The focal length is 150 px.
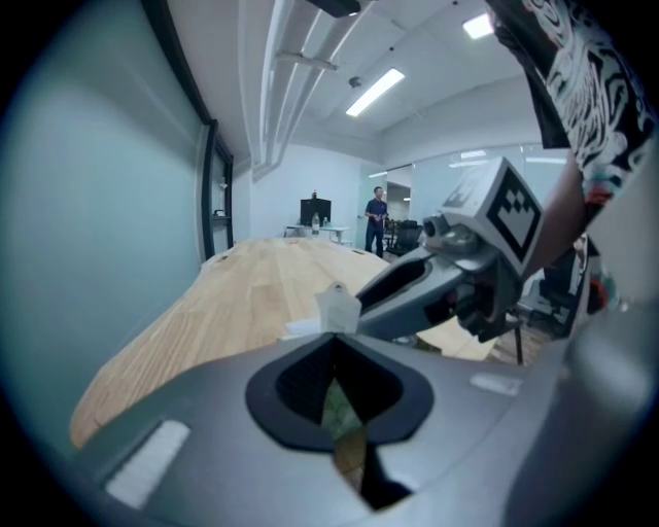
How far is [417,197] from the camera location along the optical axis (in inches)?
125.07

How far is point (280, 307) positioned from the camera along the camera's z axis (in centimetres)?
29.4

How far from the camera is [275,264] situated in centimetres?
57.2

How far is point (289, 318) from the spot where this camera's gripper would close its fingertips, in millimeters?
180

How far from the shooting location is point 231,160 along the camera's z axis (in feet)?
5.44

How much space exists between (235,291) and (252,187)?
3254mm

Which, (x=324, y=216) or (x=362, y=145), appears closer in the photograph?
(x=324, y=216)

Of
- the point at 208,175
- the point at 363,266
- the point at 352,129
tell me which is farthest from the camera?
the point at 352,129

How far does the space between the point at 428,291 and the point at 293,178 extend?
11.881 ft

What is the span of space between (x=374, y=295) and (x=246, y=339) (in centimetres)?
19.4

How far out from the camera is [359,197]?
3.91 m

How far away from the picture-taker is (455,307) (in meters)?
0.10

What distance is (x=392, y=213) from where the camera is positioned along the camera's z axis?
4356 mm

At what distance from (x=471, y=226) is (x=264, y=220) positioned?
344.0cm

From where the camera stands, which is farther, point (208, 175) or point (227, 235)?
point (227, 235)

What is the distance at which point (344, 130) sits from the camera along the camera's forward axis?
10.838ft

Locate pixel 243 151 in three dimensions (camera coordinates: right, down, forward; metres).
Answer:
(-1.167, -1.399, 1.637)

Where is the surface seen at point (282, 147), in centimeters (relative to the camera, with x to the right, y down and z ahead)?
(-79.9, -177.6, 212.0)

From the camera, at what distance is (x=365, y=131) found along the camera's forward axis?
3.53 m

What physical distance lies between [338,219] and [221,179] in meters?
2.66

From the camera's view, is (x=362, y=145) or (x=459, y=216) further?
(x=362, y=145)

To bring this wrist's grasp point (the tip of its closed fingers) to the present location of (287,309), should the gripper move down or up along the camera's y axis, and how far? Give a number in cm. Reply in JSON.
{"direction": "down", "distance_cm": 4.7}

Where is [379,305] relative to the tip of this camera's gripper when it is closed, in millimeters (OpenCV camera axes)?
(32, -13, 17)

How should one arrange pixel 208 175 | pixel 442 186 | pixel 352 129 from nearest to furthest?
pixel 208 175 < pixel 442 186 < pixel 352 129

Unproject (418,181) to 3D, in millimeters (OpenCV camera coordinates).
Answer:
(1972, -1756, 3083)

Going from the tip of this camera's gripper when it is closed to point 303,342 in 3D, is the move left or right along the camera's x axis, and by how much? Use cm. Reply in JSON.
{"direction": "left", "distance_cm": 2.7}

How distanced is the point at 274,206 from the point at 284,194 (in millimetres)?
349
